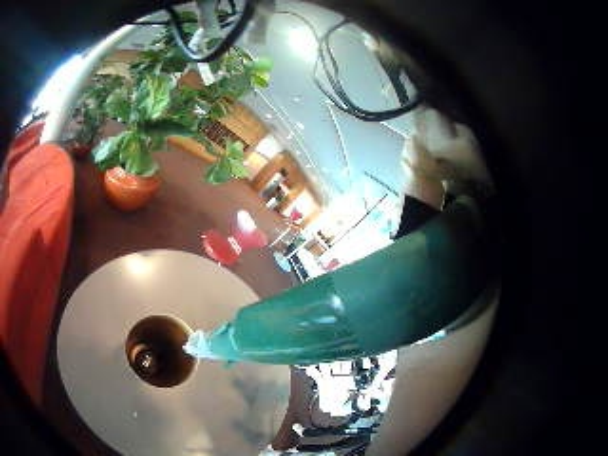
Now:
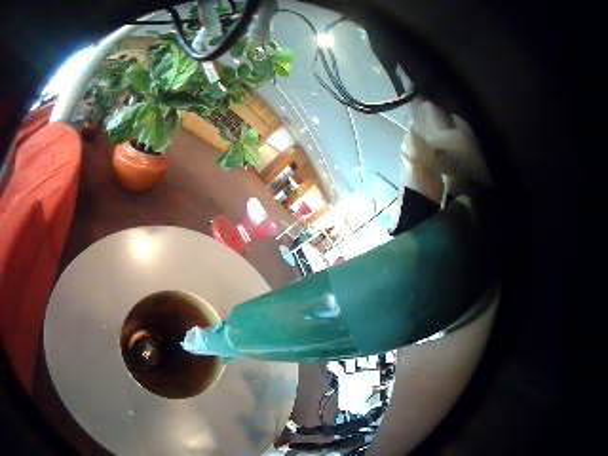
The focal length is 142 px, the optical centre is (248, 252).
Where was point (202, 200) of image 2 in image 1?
[194, 214]
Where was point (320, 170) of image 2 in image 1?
[309, 173]
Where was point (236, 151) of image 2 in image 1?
[223, 165]
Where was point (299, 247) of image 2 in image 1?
[293, 253]
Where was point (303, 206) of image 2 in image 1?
[295, 211]
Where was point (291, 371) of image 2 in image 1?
[284, 376]
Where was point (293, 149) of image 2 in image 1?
[281, 155]
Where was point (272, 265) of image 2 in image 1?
[268, 272]
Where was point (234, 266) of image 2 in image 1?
[223, 282]
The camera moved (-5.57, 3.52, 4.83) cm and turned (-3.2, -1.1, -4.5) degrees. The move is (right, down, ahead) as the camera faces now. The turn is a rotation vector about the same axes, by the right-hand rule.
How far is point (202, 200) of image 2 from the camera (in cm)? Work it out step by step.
Match in image 1: (194, 214)
Lens distortion: small
Without the rotation = (194, 214) rotated by (3.2, 1.1, 4.5) degrees = (200, 202)
Parallax in x = 200 − 202 = -2 px, too small to triangulate
Estimated depth ≈ 232.1 cm
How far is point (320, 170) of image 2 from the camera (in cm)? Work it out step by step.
Match in image 1: (309, 173)
Lens distortion: too large to triangulate
Estimated depth ≈ 518.6 cm
